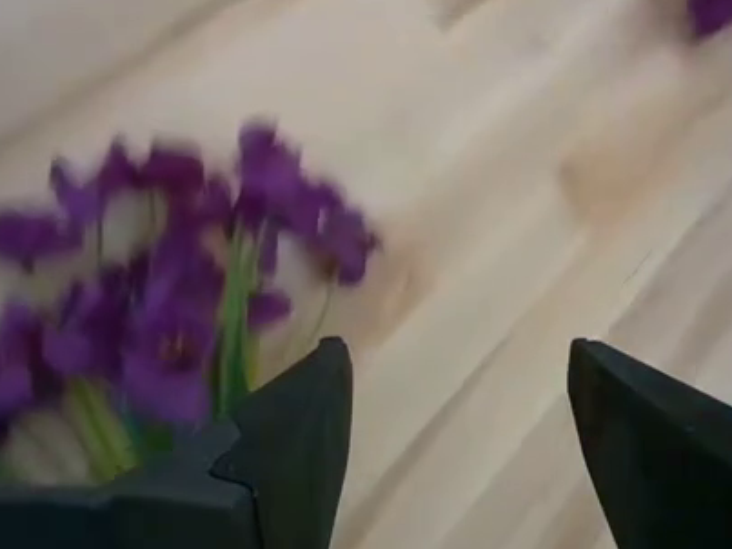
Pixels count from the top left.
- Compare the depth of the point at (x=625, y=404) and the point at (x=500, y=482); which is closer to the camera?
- The point at (x=625, y=404)
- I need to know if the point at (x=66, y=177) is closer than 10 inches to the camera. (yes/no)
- Yes
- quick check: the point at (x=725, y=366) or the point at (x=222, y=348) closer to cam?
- The point at (x=222, y=348)
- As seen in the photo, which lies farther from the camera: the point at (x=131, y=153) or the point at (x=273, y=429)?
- The point at (x=131, y=153)
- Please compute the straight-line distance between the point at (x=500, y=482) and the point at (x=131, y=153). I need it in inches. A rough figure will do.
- 8 inches
